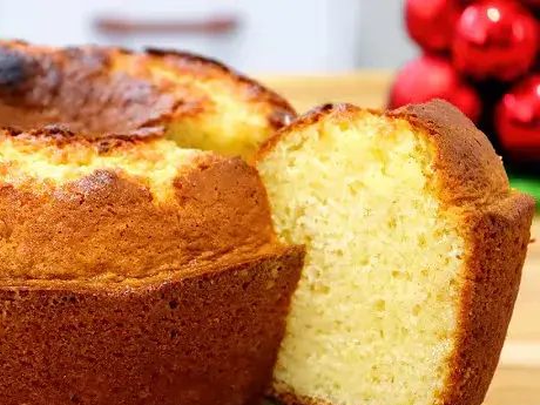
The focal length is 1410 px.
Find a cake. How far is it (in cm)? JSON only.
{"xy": [127, 252], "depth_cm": 50.0}
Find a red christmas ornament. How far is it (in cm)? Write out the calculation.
Pixel: (433, 86)
Opposite edges: (396, 76), (480, 100)
Span in pixels = sqrt((480 - 396)^2 + (100 - 76)^2) = 87 px
Actual span: about 5.3 cm
Distance = focal length * actual span / span in pixels = 1410 * 5.3 / 87 = 85.9 cm
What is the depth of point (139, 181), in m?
0.510
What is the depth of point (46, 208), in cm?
49.8
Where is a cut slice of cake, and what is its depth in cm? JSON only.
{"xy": [395, 263], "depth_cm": 51.6}
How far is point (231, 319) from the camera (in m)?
0.514
